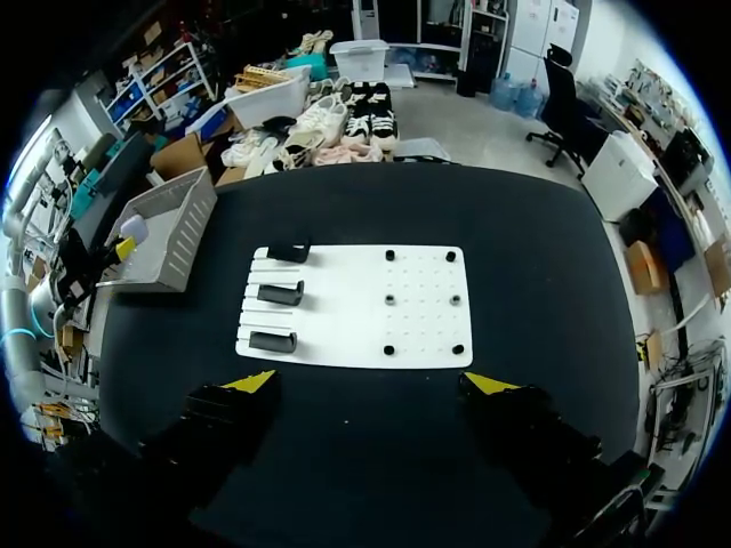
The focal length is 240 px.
**Question:** Compute the depth of pixel [496, 352] in camera coordinates.
**Answer:** 26.5cm

**Question:** how far past pixel [360, 164] is pixel [415, 125], depth-wise
**Answer:** 129.3cm

**Question:** Does the camera see the board at [343, 325] from a shorter distance than pixel [433, 233]? Reply YES or NO.
**Answer:** YES

**Question:** Along the viewing direction, how far away is pixel [271, 258]?
**Answer:** 30.5cm

**Question:** is pixel [364, 164] nearer to camera compared to pixel [386, 154]
Reply YES or NO.
**Answer:** YES

**Question:** What distance separates the board at [343, 325] from pixel [433, 233]?
**Answer:** 18.2cm

**Question:** how far between pixel [415, 125] and pixel [496, 352]
**Answer:** 205.8cm

